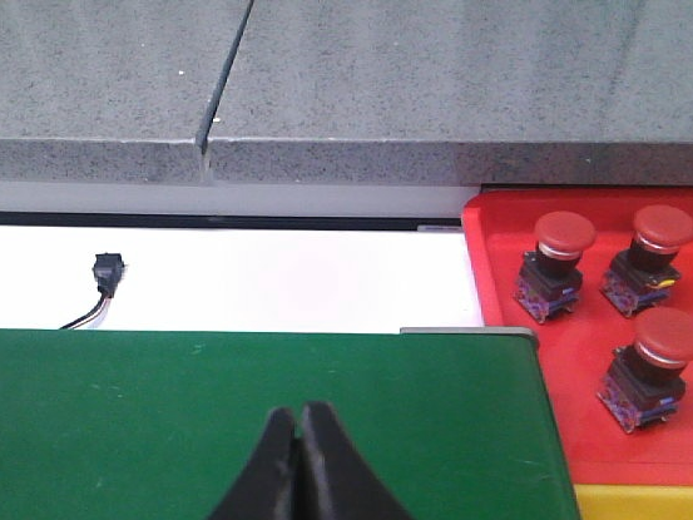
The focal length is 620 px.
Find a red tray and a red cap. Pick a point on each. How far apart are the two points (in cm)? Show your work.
Red tray: at (658, 454), depth ~ 37.3 cm
Red cap: at (667, 332), depth ~ 34.2 cm
Difference in the image plane ~ 7.6 cm
Depth difference = 37.3 - 34.2 = 3.1 cm
Total distance = sqrt(difference in the image plane**2 + depth difference**2) = sqrt(7.6**2 + 3.1**2) = 8.2 cm
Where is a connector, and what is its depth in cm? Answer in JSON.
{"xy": [110, 266], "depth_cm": 49.1}
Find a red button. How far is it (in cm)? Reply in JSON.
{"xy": [564, 231], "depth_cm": 40.3}
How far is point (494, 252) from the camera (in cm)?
50.3
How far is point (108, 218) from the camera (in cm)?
55.3
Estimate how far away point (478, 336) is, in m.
0.36
